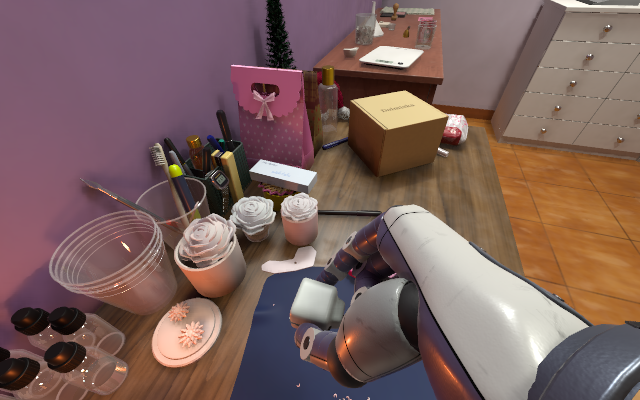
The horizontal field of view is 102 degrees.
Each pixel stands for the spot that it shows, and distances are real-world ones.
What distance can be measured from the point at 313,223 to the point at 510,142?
7.268 ft

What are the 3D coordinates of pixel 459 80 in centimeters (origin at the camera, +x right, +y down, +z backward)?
(115.6, -99.0, -214.5)

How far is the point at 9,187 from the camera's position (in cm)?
23.7

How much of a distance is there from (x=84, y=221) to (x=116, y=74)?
17.6 cm

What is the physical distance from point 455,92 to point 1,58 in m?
2.579

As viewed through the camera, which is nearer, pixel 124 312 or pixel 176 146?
pixel 124 312

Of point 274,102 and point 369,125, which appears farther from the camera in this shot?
point 369,125

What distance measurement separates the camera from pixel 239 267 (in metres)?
0.337

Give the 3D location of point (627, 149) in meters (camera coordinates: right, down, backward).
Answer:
(2.066, -0.339, -1.740)

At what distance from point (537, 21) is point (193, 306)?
2536 millimetres

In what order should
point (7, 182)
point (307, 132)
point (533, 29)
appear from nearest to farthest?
point (7, 182) → point (307, 132) → point (533, 29)

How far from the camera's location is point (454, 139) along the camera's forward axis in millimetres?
573

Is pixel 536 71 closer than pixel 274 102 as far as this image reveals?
No

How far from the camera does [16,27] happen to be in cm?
22.1

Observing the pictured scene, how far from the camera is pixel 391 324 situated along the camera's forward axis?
8.9cm

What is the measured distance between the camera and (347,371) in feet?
0.351

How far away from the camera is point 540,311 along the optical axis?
64 mm

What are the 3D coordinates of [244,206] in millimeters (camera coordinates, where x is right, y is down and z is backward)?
(-110, 10, -379)

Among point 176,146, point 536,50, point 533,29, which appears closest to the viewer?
point 176,146

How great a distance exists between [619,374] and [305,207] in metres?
0.329

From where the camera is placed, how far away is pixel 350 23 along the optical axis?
48.73 inches

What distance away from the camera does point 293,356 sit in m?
0.288

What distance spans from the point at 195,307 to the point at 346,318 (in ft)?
0.934
